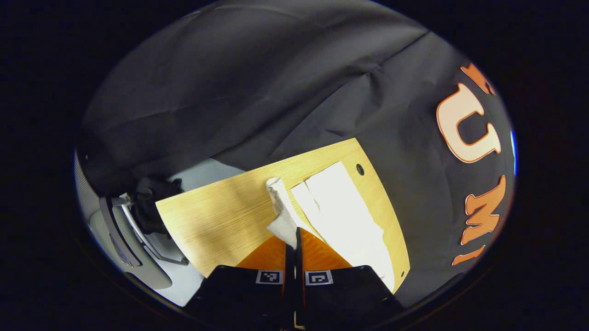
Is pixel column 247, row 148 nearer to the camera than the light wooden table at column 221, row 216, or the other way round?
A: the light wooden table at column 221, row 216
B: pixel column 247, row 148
A
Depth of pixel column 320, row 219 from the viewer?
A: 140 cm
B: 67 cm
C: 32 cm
C
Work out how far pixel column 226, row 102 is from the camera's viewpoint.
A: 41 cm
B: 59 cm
A
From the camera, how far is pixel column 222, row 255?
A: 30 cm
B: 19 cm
B
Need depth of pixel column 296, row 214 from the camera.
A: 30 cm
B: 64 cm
A
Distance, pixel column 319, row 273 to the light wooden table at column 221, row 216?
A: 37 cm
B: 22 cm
B
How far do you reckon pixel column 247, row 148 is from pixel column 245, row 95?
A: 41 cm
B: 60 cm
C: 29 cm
A
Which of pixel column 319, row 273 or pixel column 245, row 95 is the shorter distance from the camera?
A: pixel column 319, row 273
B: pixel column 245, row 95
A
